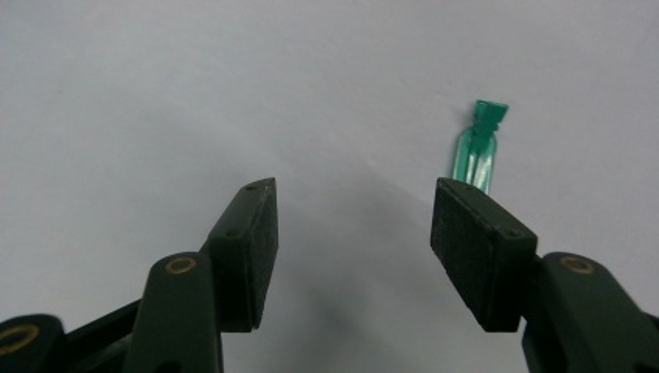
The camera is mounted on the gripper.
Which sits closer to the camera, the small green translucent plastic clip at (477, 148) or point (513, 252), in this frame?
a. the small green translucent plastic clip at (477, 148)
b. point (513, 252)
b
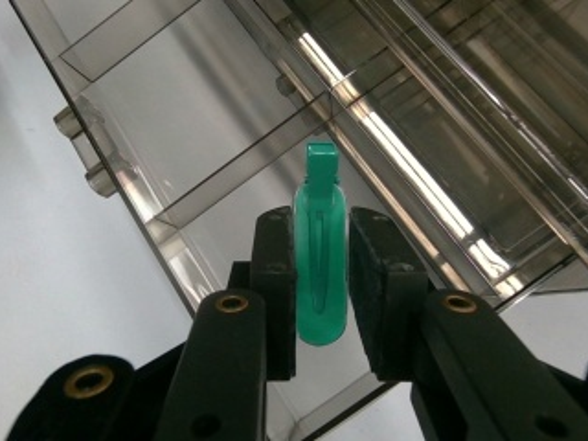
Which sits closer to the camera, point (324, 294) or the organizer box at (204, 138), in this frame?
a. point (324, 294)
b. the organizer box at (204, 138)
a
